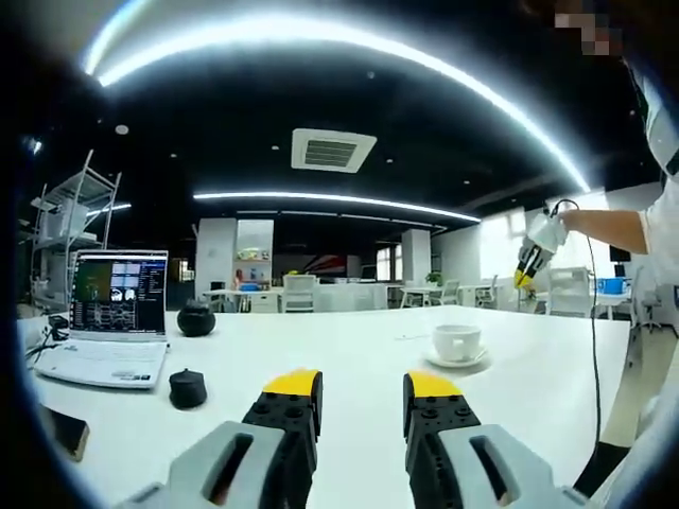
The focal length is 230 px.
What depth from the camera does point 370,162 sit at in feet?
9.678

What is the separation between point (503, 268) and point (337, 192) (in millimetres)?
4242

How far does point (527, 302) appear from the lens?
12.273 ft

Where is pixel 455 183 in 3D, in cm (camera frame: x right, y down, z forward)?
(176.3, -156.3, 349.9)

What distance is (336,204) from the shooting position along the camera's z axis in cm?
470.6

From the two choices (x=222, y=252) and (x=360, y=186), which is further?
(x=222, y=252)

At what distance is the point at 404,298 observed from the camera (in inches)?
186.53

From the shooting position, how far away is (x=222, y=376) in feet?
1.046

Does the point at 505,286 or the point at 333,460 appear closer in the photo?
the point at 333,460

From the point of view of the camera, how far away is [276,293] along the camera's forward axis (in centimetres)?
299.6

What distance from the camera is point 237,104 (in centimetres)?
152.6

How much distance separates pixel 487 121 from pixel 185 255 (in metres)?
6.518

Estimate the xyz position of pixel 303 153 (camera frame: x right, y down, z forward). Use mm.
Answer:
(-644, -1451, 2417)

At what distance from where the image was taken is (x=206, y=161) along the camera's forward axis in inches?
93.51

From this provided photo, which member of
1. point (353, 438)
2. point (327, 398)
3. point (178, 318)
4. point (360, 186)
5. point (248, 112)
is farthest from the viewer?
point (360, 186)

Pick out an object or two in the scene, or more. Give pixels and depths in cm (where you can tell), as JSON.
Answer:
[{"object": "cup", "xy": [454, 340], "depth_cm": 37.3}, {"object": "tabletop", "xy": [350, 355], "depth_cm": 49.4}, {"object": "phone", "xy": [66, 433]}, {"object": "open laptop", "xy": [106, 317]}]

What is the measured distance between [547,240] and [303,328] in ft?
2.552

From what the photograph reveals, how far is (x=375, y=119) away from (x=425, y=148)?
88.6 cm
